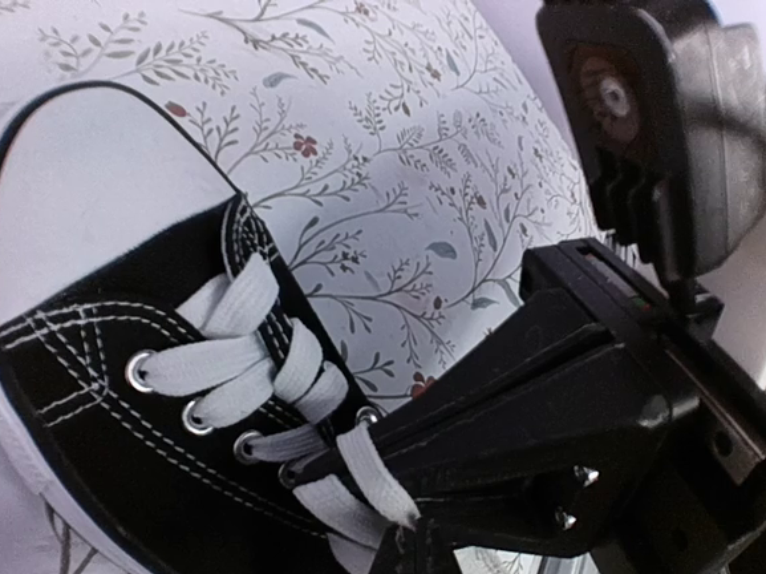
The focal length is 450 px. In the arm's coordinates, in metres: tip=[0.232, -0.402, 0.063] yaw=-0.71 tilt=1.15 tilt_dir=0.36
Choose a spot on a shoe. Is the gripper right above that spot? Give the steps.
Shoe: at (162, 355)
Where the gripper would land: (282, 533)
Error right in the picture ≈ -0.057 m
Error up in the picture ≈ 0.034 m
Picture right, in the arm's axes = (cos(yaw), sin(yaw)) = (cos(-0.71), sin(-0.71)) = (0.758, -0.652)
Picture up, in the arm's axes = (-sin(yaw), cos(yaw)) = (0.652, 0.758)
Move = error right * picture right + error up * picture up = -0.057 * (0.758, -0.652) + 0.034 * (0.652, 0.758) = (-0.021, 0.063) m
Goal = tip + move = (0.232, -0.402) + (-0.021, 0.063) = (0.211, -0.339) m
Length of the move = sqrt((-0.021)^2 + 0.063^2) = 0.066 m
Lined up (within 0.02 m)? 0.066 >= 0.02, so no
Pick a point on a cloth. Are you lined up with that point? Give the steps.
Cloth: at (401, 162)
Where the gripper would land: (282, 533)
Error right in the picture ≈ 0.046 m
Error up in the picture ≈ 0.191 m
Picture right, in the arm's axes = (cos(yaw), sin(yaw)) = (cos(-0.71), sin(-0.71)) = (0.758, -0.652)
Picture up, in the arm's axes = (-sin(yaw), cos(yaw)) = (0.652, 0.758)
Move = error right * picture right + error up * picture up = 0.046 * (0.758, -0.652) + 0.191 * (0.652, 0.758) = (0.159, 0.115) m
Goal = tip + move = (0.232, -0.402) + (0.159, 0.115) = (0.391, -0.287) m
Length of the move = sqrt(0.159^2 + 0.115^2) = 0.196 m
Lined up (within 0.02 m)? 0.196 >= 0.02, so no
